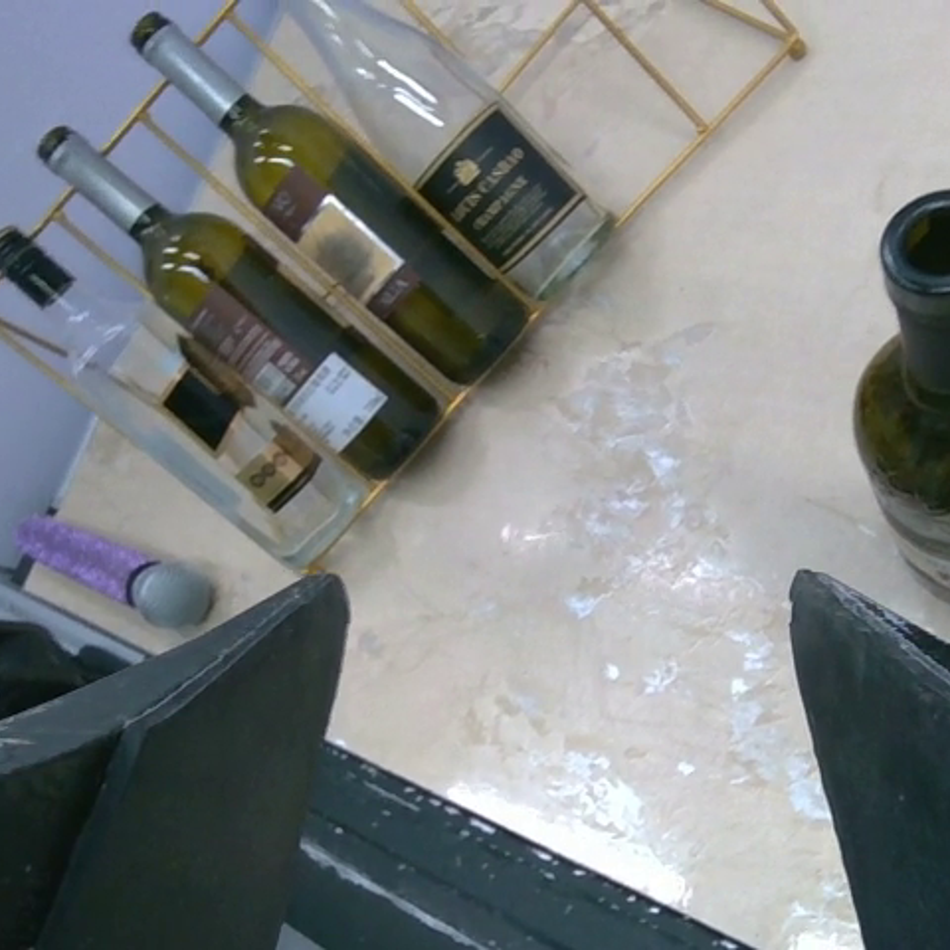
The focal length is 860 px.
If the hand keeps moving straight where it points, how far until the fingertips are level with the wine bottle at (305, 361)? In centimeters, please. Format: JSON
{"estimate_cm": 35.1}
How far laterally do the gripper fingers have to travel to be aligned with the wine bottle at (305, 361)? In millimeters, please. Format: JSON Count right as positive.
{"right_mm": -166}
